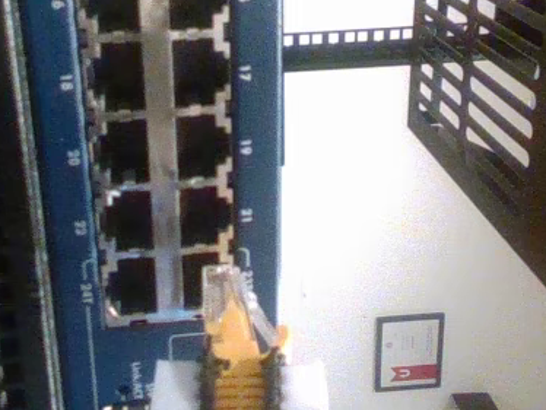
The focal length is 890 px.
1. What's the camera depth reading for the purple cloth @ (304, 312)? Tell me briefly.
I'd need a view that shows the purple cloth, and this one doesn't.
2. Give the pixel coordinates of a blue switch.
(41, 175)
